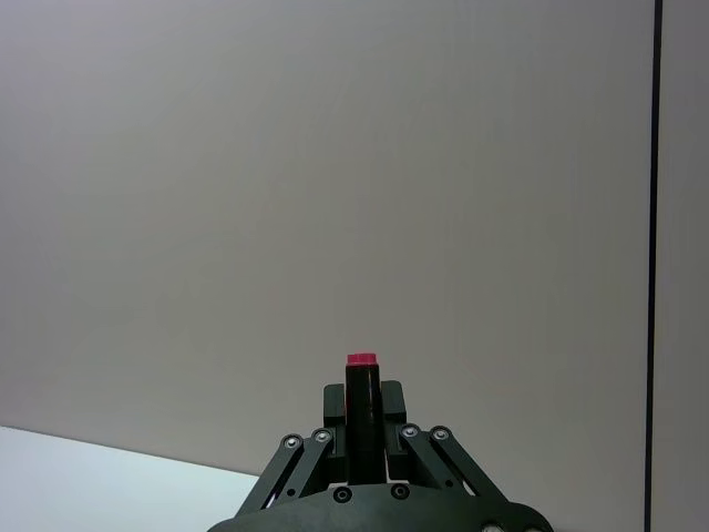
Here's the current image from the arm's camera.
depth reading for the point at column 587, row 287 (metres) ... 0.391
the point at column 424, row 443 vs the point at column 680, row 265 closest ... point at column 424, row 443
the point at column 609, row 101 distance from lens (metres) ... 0.356
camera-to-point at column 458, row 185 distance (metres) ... 0.412
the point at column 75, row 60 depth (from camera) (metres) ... 0.501
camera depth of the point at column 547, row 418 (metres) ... 0.429
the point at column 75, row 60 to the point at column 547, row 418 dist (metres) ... 0.652
